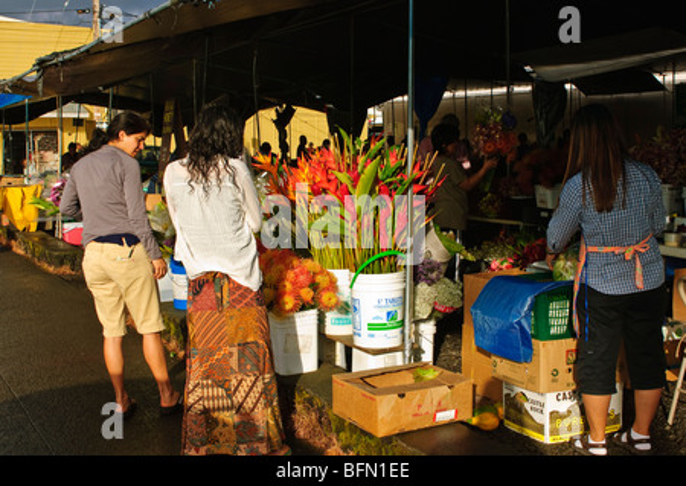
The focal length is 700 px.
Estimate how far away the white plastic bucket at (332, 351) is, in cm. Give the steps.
Opposite edges: (319, 334), (347, 369)
True size: about 32.6 cm
Size in the image = sqrt((347 - 319)^2 + (369 - 334)^2) = 45 px
Depth = focal length * true size / size in the image = 700 * 32.6 / 45 = 507.1 cm
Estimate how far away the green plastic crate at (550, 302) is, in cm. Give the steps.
Opposite edges: (550, 273), (552, 340)
True size: about 34.2 cm
Size in the image = sqrt((552 - 550)^2 + (340 - 273)^2) = 67 px
Depth = focal length * true size / size in the image = 700 * 34.2 / 67 = 357.3 cm
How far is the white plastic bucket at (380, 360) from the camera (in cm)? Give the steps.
Opposite edges: (351, 360), (403, 360)
True size: about 34.0 cm
Size in the image = 403 - 351 = 52 px
Depth = focal length * true size / size in the image = 700 * 34.0 / 52 = 457.7 cm
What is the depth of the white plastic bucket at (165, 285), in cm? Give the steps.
Opposite edges: (167, 272), (171, 302)
True size: about 30.0 cm
Size in the image = sqrt((171 - 167)^2 + (302 - 272)^2) = 30 px
Depth = focal length * true size / size in the image = 700 * 30.0 / 30 = 700.0 cm
